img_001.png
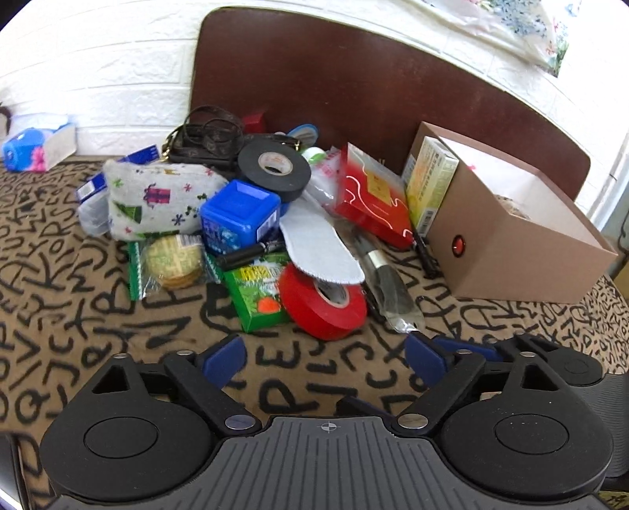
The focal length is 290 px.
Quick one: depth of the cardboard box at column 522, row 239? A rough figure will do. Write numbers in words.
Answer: Twenty-five centimetres
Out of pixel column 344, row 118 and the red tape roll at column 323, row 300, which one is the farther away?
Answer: Pixel column 344, row 118
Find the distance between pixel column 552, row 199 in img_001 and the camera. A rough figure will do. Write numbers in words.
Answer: Forty-three centimetres
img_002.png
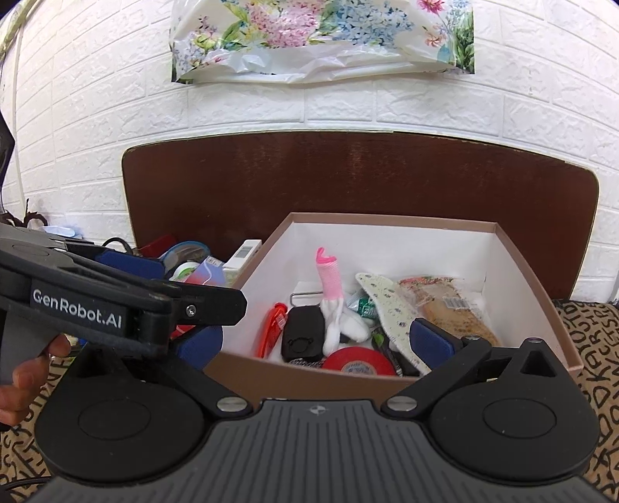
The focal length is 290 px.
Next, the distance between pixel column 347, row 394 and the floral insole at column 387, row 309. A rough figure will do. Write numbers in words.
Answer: Seventeen centimetres
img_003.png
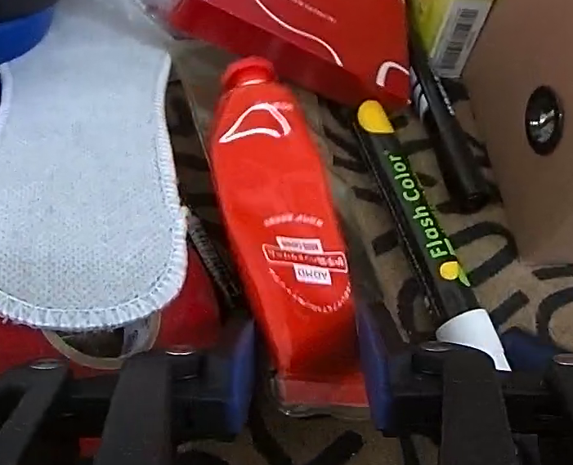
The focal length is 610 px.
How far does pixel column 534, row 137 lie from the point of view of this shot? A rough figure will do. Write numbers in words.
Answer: Twenty-two centimetres
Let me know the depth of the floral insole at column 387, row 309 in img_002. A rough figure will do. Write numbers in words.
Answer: Thirty-two centimetres
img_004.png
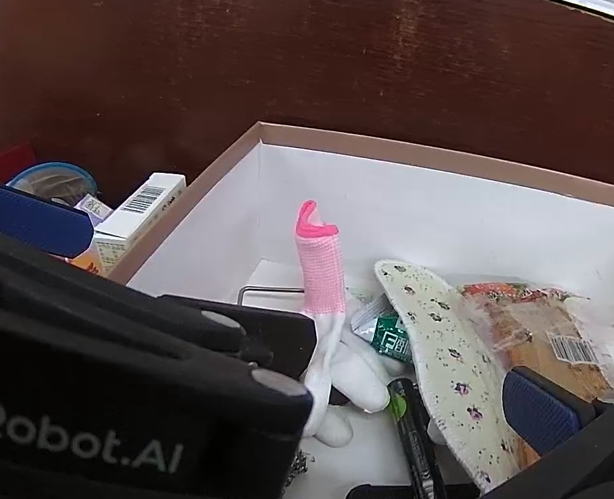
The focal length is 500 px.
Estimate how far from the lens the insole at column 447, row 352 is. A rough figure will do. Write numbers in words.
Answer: Twenty-seven centimetres
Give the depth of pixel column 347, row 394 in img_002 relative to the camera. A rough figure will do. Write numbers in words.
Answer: Seventeen centimetres
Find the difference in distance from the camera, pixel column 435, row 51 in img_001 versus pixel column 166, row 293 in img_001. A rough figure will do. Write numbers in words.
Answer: Fourteen centimetres
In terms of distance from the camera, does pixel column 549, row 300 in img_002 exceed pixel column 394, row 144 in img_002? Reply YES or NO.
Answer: NO
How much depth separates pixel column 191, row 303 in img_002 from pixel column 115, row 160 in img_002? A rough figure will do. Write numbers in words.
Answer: Thirty-six centimetres
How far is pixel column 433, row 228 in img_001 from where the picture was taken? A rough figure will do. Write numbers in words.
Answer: Thirty-six centimetres
